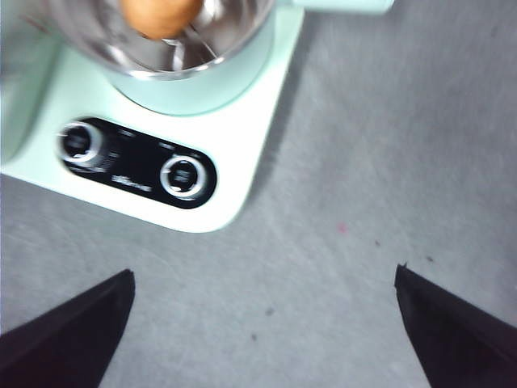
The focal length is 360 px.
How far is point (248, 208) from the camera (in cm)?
36.1
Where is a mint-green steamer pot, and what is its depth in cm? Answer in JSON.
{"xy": [189, 74], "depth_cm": 23.1}
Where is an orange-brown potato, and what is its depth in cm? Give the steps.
Position in the image: (158, 19)
Edge pixels: (126, 19), (192, 19)
Span in the image = 192 - 126 = 66 px
Physical span ≈ 4.4 cm
Distance = focal length * physical span / span in the image = 360 * 4.4 / 66 = 24.0 cm
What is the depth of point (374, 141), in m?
0.372
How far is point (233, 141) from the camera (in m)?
0.311
